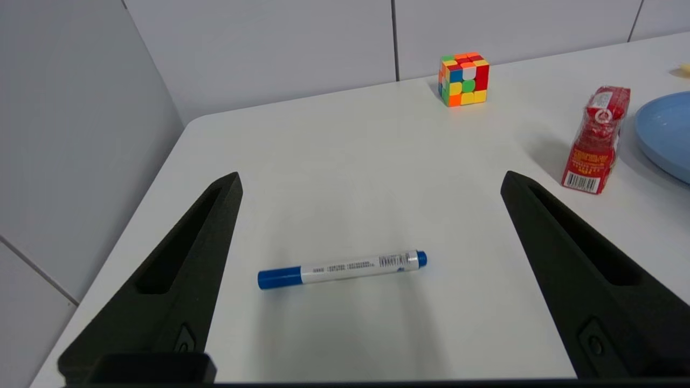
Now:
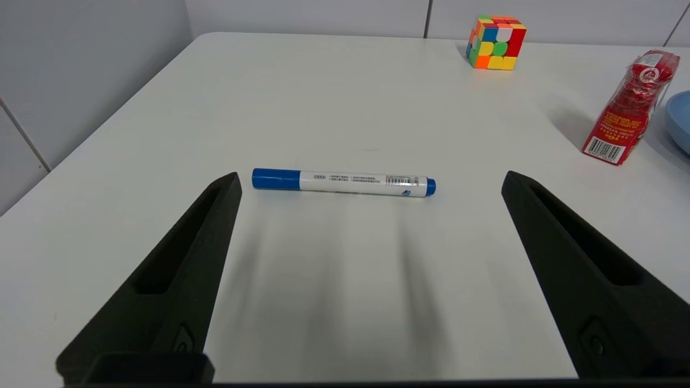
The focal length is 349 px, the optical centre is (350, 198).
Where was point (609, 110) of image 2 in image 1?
[576, 148]
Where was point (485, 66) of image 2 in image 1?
[458, 103]
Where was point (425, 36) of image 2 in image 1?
[397, 79]
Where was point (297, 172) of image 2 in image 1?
[298, 268]
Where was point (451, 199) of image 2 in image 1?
[443, 268]
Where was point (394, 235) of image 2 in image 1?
[395, 317]
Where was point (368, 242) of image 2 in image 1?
[373, 329]
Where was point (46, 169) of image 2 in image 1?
[74, 303]
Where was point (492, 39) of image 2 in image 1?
[459, 79]
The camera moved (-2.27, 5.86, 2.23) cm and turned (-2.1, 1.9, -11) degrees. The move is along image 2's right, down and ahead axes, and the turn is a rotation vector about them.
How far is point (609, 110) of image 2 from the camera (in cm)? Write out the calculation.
Match in image 1: (576, 148)
Lens distortion: small
Corrected for the turn = (576, 148) rotated by (2.1, -1.9, 11) degrees = (567, 178)
Shift in y = 178 − 110 = 68 px
Pixels from centre = 178 − 198 = -20 px
Depth = (focal length × move down − pixels from centre × move ahead) / shift = (349 × 5.86 − (-20) × 2.23) / 68 = (2045.14 − (-44.6)) / 68 = 2089.74 / 68 = 30.7 cm
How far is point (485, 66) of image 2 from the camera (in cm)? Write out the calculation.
Match in image 1: (458, 103)
Lens distortion: small
Corrected for the turn = (458, 103) rotated by (2.1, -1.9, 11) degrees = (464, 112)
Shift in y = 112 − 66 = 46 px
Pixels from centre = 112 − 198 = -86 px
Depth = (focal length × move down − pixels from centre × move ahead) / shift = (349 × 5.86 − (-86) × 2.23) / 46 = (2045.14 − (-191.78)) / 46 = 2236.92 / 46 = 48.6 cm
